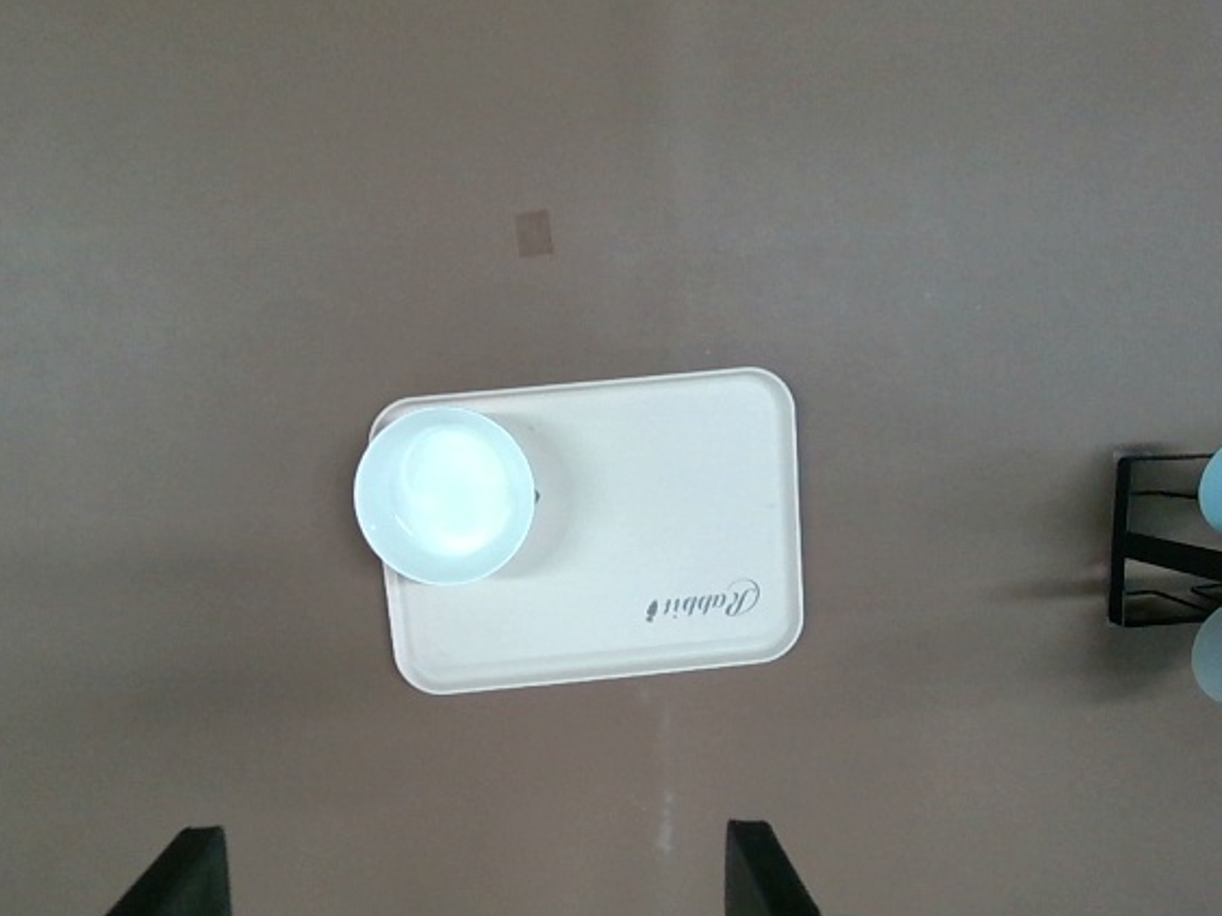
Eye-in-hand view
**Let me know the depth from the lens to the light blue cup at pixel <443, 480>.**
Somewhere near 59.0 cm.

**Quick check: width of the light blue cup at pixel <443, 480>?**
About 11.8 cm across.

